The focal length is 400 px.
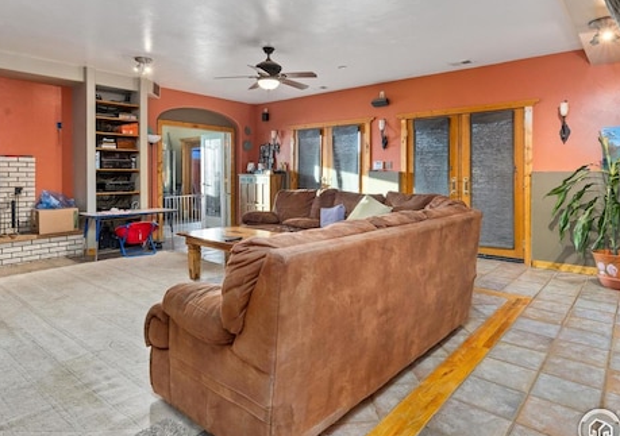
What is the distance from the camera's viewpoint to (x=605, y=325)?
3090 mm

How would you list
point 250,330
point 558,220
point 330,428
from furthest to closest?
1. point 558,220
2. point 330,428
3. point 250,330

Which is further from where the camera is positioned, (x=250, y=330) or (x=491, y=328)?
(x=491, y=328)

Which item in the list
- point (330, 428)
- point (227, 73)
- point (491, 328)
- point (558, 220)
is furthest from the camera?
point (227, 73)

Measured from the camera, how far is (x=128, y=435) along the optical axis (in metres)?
1.82

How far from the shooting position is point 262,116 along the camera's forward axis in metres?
8.28

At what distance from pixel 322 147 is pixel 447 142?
7.97 ft

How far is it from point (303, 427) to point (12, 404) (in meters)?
1.52

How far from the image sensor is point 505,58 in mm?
5052

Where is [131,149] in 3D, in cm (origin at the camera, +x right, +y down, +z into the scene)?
(-283, -111, 625)

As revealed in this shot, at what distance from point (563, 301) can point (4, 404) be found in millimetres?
4164

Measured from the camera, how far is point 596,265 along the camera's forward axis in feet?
14.1

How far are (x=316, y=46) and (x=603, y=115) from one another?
346 centimetres

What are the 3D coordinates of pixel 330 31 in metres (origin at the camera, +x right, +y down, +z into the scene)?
(0.22, -2.00, 4.11)

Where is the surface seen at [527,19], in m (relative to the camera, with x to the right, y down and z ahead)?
(2.15, -1.97, 3.77)

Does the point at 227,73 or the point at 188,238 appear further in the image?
the point at 227,73

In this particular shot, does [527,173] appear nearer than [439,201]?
No

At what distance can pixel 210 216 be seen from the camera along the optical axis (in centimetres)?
885

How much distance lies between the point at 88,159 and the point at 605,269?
6501mm

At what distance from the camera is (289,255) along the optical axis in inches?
58.6

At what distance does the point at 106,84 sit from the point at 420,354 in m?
5.74

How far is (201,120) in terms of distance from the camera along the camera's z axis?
7.56m

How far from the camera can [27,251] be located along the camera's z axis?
5.35m
